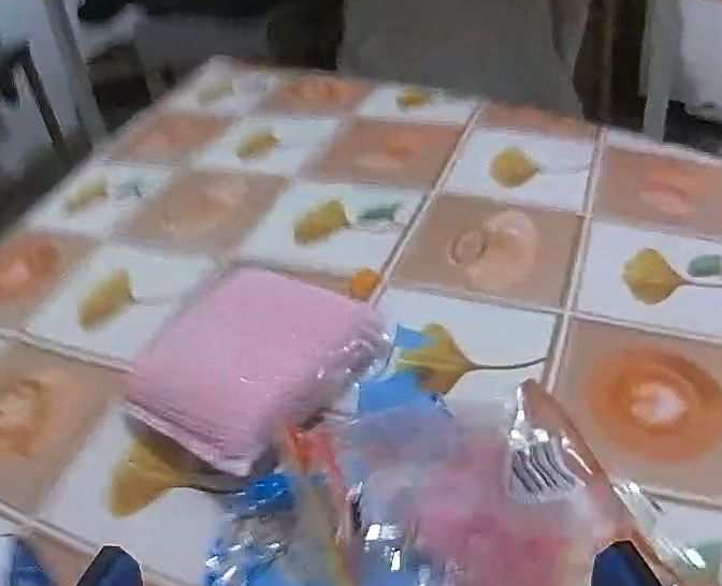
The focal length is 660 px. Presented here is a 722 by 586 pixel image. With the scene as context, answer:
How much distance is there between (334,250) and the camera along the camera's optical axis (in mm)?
389

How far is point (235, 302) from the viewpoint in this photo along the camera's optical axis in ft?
1.024

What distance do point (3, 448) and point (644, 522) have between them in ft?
0.987

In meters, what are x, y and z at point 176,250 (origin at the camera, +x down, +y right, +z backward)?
(-0.029, -0.117, -0.412)

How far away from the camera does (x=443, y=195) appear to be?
0.424 metres

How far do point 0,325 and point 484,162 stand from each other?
339mm

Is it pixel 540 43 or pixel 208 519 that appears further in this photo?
pixel 540 43

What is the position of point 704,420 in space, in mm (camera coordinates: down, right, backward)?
(52, 151, -259)

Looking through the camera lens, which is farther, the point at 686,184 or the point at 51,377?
the point at 686,184

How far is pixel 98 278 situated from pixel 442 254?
214 mm

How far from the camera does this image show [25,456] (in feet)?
0.953

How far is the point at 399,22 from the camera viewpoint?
1246 mm

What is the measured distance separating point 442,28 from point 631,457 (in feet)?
3.923

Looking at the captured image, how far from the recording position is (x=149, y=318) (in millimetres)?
361

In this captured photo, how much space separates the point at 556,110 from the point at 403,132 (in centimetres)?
95.1

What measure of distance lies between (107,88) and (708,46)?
157.2cm

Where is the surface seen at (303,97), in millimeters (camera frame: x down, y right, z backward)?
(-180, -52, -585)

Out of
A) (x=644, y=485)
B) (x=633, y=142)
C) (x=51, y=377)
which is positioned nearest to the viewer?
(x=644, y=485)

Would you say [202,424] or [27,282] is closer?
[202,424]

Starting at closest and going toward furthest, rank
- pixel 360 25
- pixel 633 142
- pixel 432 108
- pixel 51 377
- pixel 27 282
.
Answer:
1. pixel 51 377
2. pixel 27 282
3. pixel 633 142
4. pixel 432 108
5. pixel 360 25

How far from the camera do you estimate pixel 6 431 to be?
0.305m

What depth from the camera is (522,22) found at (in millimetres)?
1298

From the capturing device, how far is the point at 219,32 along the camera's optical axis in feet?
3.878
